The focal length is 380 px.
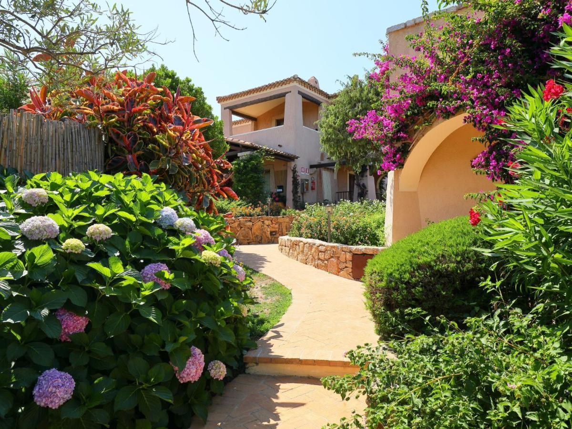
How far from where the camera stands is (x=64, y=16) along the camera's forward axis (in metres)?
3.38

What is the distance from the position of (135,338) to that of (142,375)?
0.75ft

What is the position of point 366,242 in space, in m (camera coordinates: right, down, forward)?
(1.79, 0.63, 8.37)

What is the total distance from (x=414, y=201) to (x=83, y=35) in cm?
635

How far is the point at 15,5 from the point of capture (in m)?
3.09

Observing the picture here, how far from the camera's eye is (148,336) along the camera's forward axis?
2.41 meters

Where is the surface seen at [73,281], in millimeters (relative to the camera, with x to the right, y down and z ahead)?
(-1303, 414, 2316)

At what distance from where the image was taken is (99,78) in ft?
12.9

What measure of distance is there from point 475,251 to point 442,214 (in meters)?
3.95

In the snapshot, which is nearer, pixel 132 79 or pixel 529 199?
pixel 529 199

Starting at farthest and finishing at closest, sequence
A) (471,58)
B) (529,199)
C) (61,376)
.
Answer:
(471,58) > (529,199) > (61,376)

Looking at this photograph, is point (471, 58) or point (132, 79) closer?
point (132, 79)

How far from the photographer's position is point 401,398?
2.16 metres

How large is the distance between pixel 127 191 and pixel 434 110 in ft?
16.7

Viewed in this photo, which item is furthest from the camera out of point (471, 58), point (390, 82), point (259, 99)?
point (259, 99)

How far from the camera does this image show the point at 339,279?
7621 millimetres

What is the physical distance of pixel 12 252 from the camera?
2129mm

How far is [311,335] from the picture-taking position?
4332mm

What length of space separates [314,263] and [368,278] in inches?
182

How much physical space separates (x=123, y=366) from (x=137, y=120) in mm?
2495

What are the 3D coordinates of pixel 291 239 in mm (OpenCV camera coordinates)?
(163, 686, 10344)

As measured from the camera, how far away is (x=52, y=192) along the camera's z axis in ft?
8.79

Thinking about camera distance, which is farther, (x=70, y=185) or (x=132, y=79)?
(x=132, y=79)
